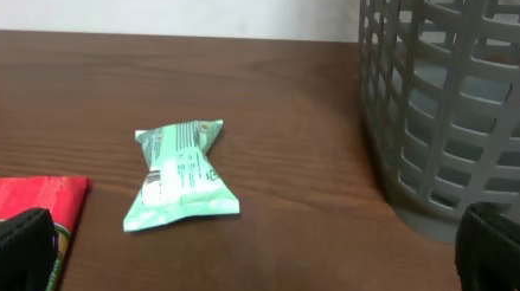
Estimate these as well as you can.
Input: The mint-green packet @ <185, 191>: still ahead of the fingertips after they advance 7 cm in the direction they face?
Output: Yes.
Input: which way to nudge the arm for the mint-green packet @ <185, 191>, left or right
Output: Looks like left.
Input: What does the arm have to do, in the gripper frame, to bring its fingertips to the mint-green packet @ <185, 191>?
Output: It's 3.9 cm left, 12.5 cm down and 16.4 cm forward in the gripper's frame.
